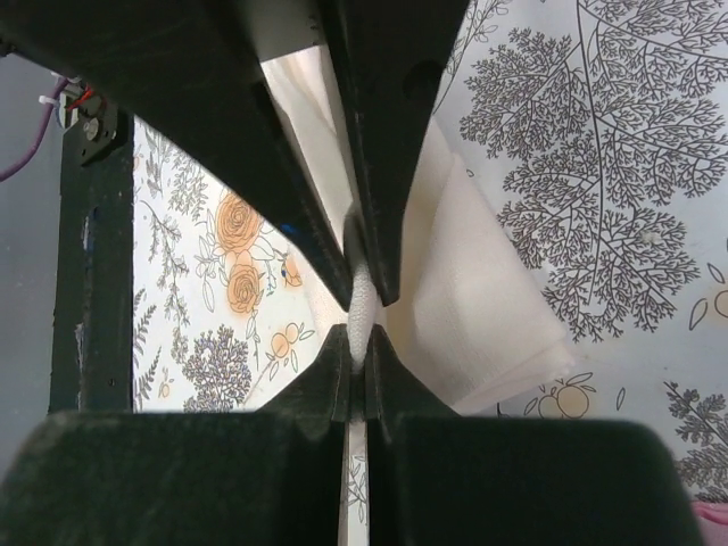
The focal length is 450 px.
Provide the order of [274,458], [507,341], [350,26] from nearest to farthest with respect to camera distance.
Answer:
[274,458] → [350,26] → [507,341]

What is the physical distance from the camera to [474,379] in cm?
14.9

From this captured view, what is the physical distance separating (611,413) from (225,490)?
0.140 meters

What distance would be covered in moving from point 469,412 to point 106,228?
1.051 ft

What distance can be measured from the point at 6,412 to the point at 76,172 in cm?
23.8

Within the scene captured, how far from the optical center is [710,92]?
0.134 metres

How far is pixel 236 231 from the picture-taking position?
255mm

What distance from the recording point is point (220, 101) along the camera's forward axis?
69 mm

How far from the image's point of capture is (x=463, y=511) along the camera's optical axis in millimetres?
30

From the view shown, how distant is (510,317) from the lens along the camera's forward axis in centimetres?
14.9

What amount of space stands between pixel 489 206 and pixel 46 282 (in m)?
0.414

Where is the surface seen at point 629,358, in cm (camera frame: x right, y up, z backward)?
(8.2, -2.5, -13.7)

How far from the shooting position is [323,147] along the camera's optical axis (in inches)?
7.68

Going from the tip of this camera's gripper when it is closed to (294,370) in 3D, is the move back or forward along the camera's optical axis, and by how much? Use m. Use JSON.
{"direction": "forward", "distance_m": 0.067}

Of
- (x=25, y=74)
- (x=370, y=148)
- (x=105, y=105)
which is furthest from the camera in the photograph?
(x=25, y=74)

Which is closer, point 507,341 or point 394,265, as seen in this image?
point 394,265

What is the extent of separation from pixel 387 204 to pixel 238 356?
0.165 meters

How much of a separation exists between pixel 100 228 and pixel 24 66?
1.118 ft

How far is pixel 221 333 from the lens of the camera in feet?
0.824

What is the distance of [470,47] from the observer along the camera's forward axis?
0.183m

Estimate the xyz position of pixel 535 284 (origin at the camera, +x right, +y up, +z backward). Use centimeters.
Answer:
(5.9, -0.2, -15.4)

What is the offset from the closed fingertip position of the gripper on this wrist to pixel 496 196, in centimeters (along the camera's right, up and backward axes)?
(5.1, 5.0, -1.9)

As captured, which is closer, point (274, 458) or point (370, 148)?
point (274, 458)

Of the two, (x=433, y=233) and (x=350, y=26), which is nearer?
(x=350, y=26)

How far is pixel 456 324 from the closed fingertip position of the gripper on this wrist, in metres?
0.033

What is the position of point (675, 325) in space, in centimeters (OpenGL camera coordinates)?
(9.2, -1.4, -13.2)

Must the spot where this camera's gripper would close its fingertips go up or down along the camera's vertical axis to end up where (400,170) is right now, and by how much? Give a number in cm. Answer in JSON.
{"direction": "up", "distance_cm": 4.3}
